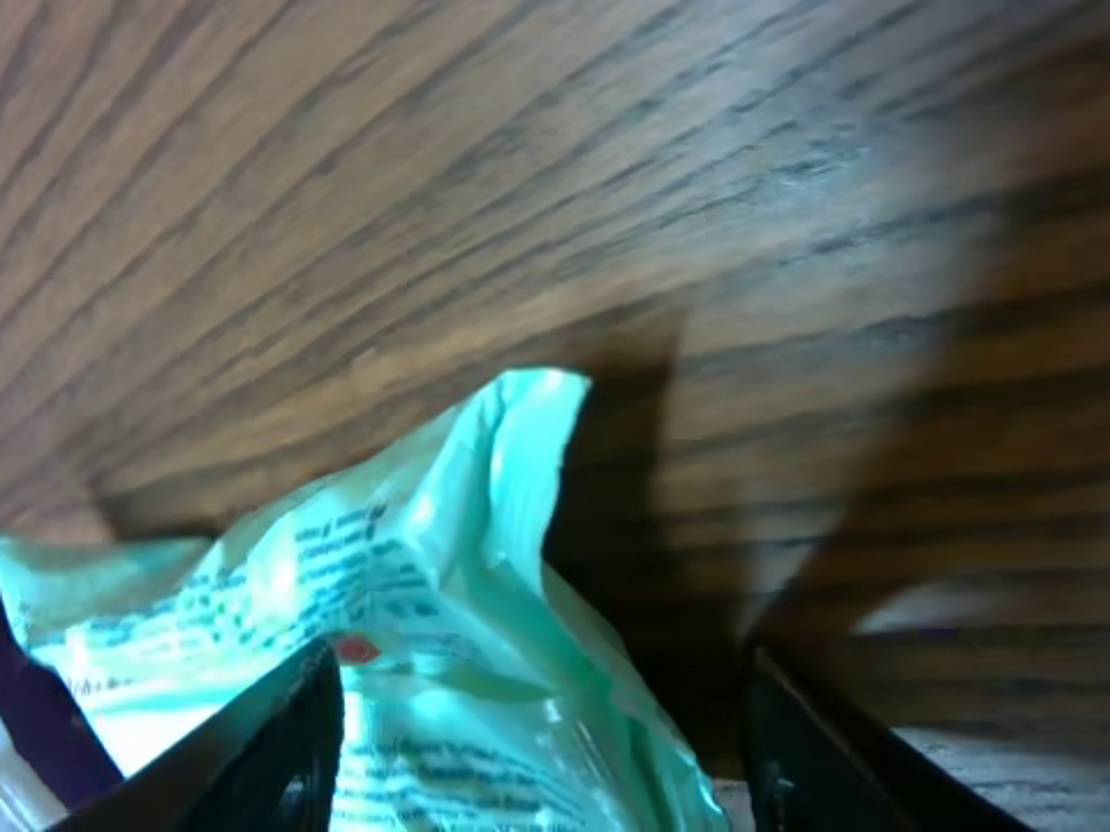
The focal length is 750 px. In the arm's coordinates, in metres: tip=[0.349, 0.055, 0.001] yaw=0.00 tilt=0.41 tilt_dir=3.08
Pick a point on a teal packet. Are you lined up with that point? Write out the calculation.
Teal packet: pixel (509, 731)
Going straight down, the gripper lands at: (539, 687)
Gap right in the image ≈ -0.001 m
Gap up in the image ≈ -0.001 m
Image right, in the arm's axes = (cos(yaw), sin(yaw)) = (cos(0.00), sin(0.00)) = (1.000, 0.000)
Image up, in the arm's axes = (-sin(yaw), cos(yaw)) = (0.000, 1.000)
Move = gap right × image right + gap up × image up = -0.001 × (1.000, 0.000) + (-0.001) × (0.000, 1.000) = (-0.001, -0.001) m
Target = tip + move = (0.349, 0.055) + (-0.001, -0.001) = (0.348, 0.054) m
Length of the move = √((-0.001)² + (-0.001)²) = 0.001 m
Lined up (within 0.02 m)? 0.001 < 0.02, so yes
